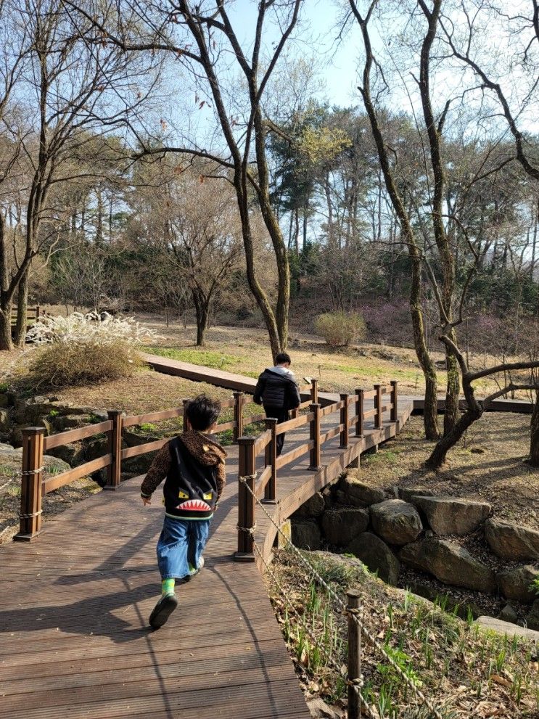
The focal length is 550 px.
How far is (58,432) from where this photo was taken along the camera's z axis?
10719mm

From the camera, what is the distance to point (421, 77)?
392 inches

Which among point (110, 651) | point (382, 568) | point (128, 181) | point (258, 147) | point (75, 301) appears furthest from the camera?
point (75, 301)

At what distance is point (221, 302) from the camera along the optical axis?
104 feet

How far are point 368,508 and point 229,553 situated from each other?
4471mm

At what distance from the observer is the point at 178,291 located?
29844 mm

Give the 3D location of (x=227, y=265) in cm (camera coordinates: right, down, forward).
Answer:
(-185, -415, 2400)

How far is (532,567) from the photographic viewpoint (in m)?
7.06

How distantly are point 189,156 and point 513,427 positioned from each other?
64.7 feet

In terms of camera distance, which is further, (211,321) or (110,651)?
(211,321)

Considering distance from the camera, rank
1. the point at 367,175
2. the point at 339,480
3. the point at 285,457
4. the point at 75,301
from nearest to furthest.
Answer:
1. the point at 285,457
2. the point at 339,480
3. the point at 75,301
4. the point at 367,175

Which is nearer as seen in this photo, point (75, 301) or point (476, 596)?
point (476, 596)

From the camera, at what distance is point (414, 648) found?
394cm

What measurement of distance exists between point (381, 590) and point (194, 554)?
80.6 inches

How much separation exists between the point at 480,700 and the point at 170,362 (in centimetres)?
1285

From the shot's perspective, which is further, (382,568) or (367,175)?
(367,175)

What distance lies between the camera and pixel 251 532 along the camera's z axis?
4.47 m

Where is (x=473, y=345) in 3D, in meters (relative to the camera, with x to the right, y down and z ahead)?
(9.99, -0.68, 26.73)

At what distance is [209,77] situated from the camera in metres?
10.7

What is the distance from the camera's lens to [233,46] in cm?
1095

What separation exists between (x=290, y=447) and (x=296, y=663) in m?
5.84

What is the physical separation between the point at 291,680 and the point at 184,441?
1.63 metres

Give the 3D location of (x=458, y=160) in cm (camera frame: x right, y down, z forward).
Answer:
(422, -443, 1216)
